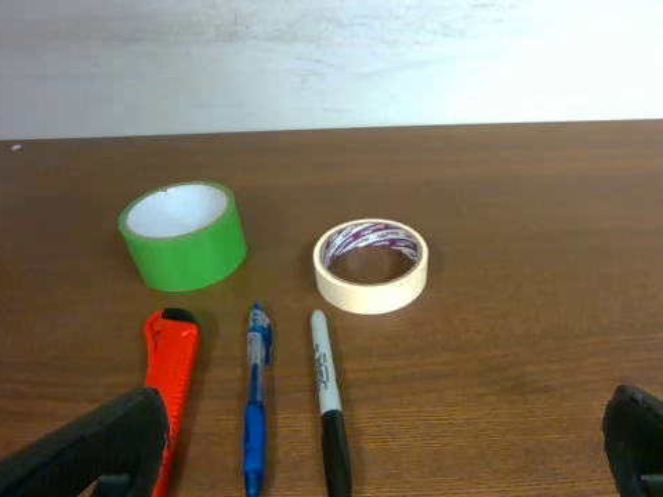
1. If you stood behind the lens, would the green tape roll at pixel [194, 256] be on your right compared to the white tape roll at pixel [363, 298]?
no
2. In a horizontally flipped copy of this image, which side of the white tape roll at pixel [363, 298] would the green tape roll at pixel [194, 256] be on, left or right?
right
